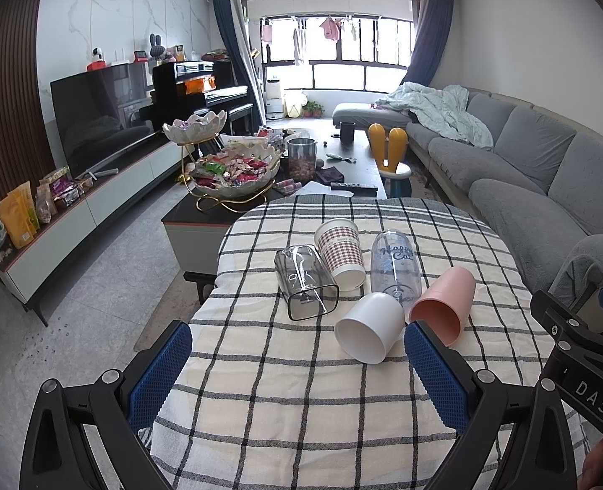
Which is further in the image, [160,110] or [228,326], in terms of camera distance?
[160,110]

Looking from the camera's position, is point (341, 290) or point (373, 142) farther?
point (373, 142)

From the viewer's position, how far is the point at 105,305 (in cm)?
95.2

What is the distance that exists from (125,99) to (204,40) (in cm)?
175.8

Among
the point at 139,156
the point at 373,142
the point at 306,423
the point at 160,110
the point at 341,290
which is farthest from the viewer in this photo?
the point at 160,110

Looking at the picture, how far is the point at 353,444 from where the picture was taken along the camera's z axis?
200 millimetres

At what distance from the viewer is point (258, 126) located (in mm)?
3127

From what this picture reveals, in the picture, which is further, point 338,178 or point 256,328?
point 338,178

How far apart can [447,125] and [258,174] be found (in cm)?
182.1

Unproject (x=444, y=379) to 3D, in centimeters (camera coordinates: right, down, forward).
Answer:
(4.8, 4.4, 6.7)

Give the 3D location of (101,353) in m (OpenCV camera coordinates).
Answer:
(-0.812, 0.440, 0.745)

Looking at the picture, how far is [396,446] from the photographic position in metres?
0.192

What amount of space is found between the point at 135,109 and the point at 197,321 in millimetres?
2321

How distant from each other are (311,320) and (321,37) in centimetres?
480.2

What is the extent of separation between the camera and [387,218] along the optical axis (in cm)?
53.0

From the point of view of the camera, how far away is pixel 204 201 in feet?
2.653

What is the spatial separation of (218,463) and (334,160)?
3.723 feet

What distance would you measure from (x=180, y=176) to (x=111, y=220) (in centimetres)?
86.4

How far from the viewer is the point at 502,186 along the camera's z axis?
35.63 inches

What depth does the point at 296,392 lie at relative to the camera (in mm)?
253

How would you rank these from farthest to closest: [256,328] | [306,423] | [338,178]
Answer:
[338,178] > [256,328] > [306,423]

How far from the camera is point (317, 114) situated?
4.355 metres

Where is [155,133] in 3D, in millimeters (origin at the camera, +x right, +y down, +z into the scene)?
(-1344, -1041, 1956)
